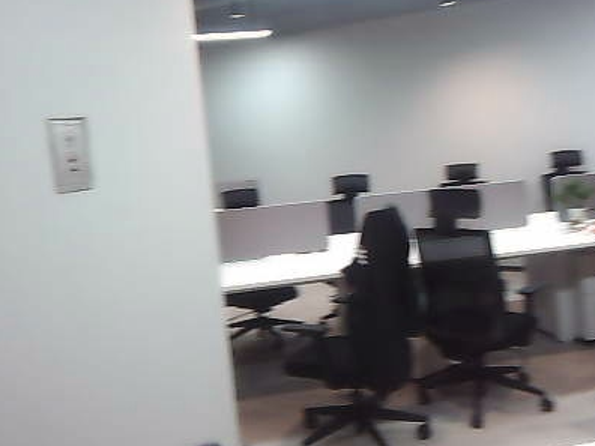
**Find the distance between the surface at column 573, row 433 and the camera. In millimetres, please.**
3312

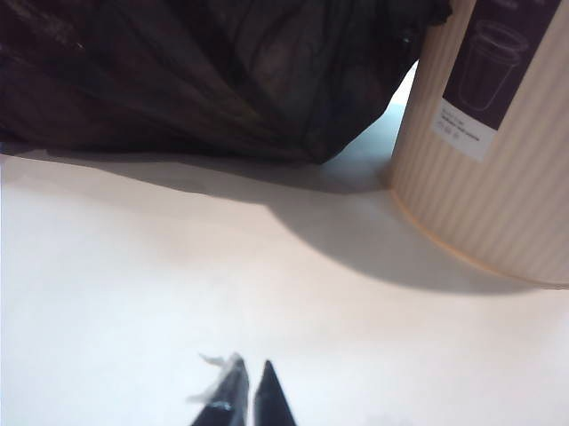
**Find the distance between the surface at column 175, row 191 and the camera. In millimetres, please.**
306

